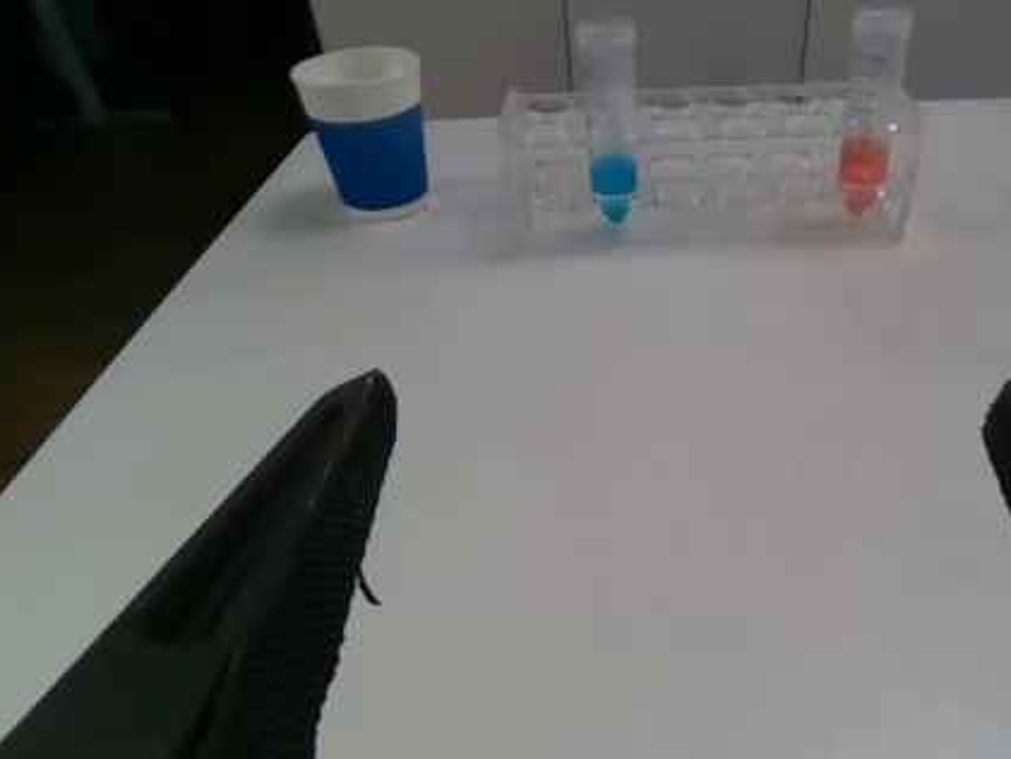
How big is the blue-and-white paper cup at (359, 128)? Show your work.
Real span ≈ 10.7 cm
Opposite edges: (353, 48), (366, 218)
Span in pixels = sqrt((366 - 353)^2 + (218 - 48)^2) = 170 px
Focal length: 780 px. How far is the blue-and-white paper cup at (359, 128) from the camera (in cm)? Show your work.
Distance = focal length * real span / span in pixels = 780 * 10.7 / 170 = 49.1 cm
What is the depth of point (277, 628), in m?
0.07
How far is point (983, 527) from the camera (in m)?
0.30
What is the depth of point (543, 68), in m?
1.30
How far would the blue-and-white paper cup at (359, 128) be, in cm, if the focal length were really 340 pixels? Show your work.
Distance = focal length * real span / span in pixels = 340 * 10.7 / 170 = 21.4 cm
